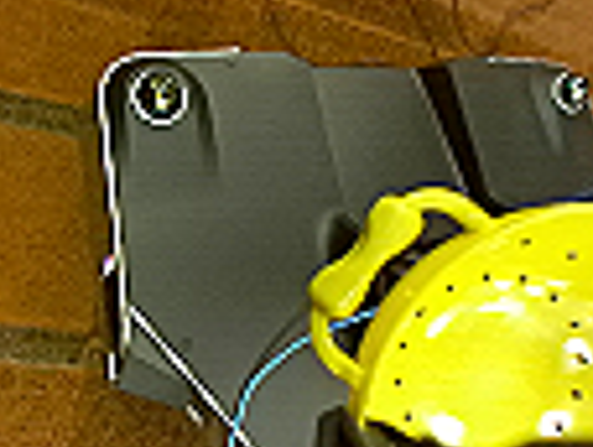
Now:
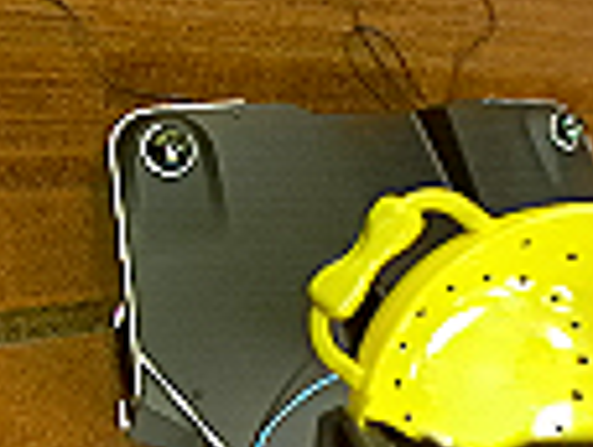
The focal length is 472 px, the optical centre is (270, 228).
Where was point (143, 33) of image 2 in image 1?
out of view
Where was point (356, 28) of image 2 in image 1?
out of view
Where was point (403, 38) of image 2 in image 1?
out of view
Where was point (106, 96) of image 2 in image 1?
out of view
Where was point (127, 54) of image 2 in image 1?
out of view
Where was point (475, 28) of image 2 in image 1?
out of view
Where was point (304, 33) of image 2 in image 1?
out of view
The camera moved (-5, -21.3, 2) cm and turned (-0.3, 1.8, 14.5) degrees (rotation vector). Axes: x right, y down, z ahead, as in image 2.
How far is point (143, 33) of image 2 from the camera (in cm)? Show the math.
Same point in image 1: out of view, so can't triangulate
Estimated depth ≈ 79.7 cm
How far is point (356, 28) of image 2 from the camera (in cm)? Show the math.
Same point in image 1: out of view, so can't triangulate
Estimated depth ≈ 94.8 cm
